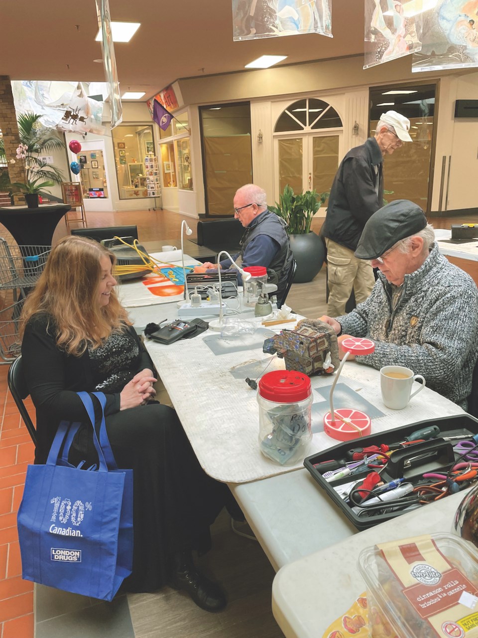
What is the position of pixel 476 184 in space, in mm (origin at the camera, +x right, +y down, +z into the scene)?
(5175, -2927, 10000)

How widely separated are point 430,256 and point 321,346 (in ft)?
1.68

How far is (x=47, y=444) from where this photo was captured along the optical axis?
154cm

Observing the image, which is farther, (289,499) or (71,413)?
(71,413)

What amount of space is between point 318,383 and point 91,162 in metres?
15.5

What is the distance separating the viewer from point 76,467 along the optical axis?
1.47 metres

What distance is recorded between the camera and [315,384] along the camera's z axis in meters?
1.50

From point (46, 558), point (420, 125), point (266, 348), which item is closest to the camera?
point (46, 558)

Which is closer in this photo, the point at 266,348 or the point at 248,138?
the point at 266,348

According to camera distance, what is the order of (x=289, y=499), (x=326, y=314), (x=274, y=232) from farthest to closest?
(x=326, y=314)
(x=274, y=232)
(x=289, y=499)

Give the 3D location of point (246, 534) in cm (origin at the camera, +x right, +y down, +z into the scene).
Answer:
(3, 91, 193)

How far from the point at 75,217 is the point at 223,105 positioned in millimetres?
5581

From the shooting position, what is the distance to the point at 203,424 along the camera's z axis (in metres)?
1.29

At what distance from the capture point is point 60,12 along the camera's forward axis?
5723 millimetres

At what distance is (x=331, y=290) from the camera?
12.4 feet

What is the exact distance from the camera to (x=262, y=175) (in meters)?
10.9

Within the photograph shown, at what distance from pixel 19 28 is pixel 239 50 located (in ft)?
11.7

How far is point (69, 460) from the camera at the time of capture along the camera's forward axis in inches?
57.9

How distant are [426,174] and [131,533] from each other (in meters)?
10.2

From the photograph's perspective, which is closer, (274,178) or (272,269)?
(272,269)

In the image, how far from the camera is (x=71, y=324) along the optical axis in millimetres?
1560

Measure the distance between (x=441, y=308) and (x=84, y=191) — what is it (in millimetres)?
15899

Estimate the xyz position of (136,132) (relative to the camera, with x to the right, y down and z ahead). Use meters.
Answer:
(-3.30, -6.00, 14.80)
